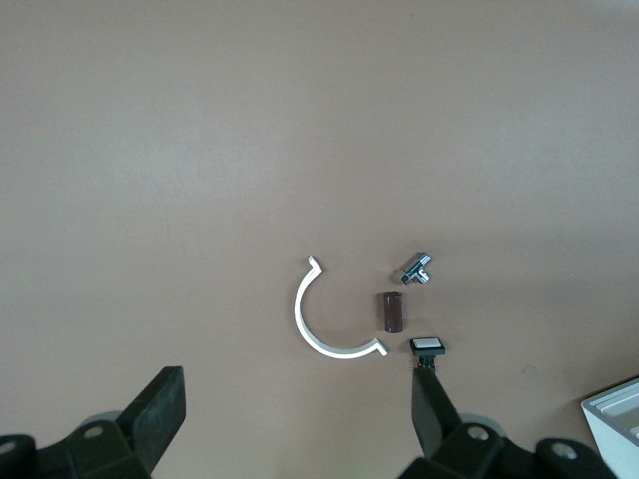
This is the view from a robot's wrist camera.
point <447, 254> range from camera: 63.1cm.
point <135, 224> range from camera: 62.3cm.
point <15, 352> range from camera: 65.0cm.
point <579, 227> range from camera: 62.5cm.
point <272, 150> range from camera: 60.9cm.
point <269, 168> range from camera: 61.2cm.
